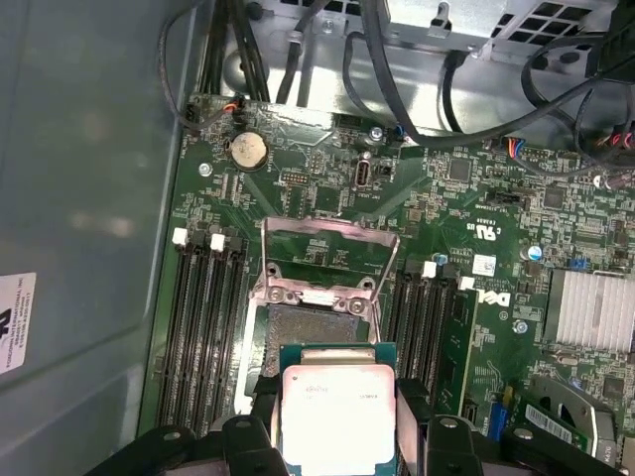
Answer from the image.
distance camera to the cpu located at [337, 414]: 143 mm
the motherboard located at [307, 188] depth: 230 mm
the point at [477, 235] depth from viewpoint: 231 mm
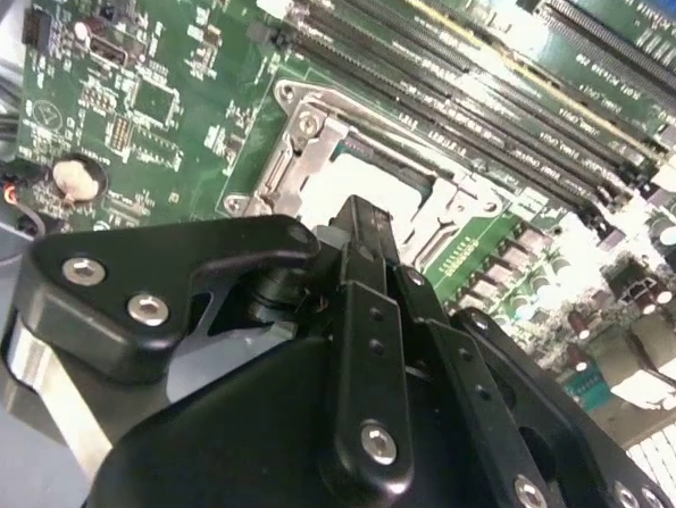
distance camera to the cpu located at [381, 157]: 177 mm
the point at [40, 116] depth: 186 mm
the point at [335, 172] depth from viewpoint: 180 mm
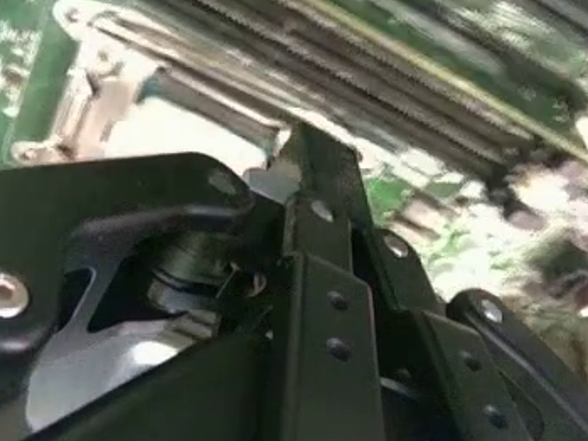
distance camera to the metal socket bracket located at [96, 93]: 192 mm
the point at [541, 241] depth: 215 mm
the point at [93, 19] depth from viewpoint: 181 mm
